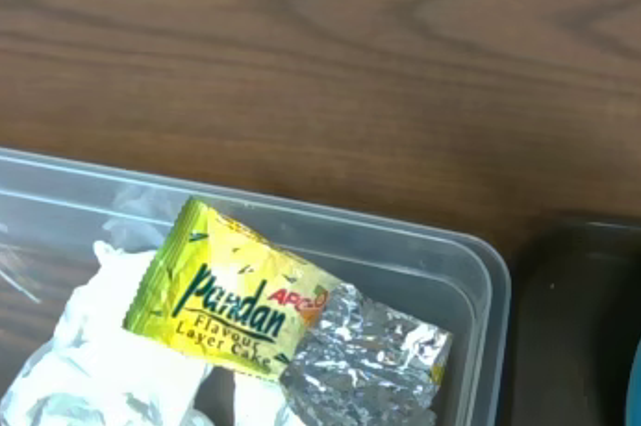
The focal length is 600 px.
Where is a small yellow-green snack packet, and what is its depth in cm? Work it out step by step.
Position in the image: (228, 302)
Edges: (153, 259), (296, 340)
Apparent size = √((296 − 153)² + (340 − 259)²) = 164 px
Actual size ≈ 6.4 cm
Distance from the camera = focal length × actual size ÷ apparent size = 600 × 6.4 ÷ 164 = 23.4 cm
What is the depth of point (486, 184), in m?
0.341
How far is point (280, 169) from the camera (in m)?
0.353
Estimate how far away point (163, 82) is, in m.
0.385
